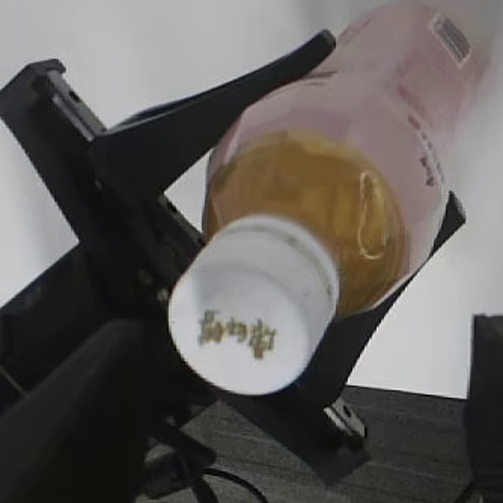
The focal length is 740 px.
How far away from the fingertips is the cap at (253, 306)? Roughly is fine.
I'd put it at 2 cm.
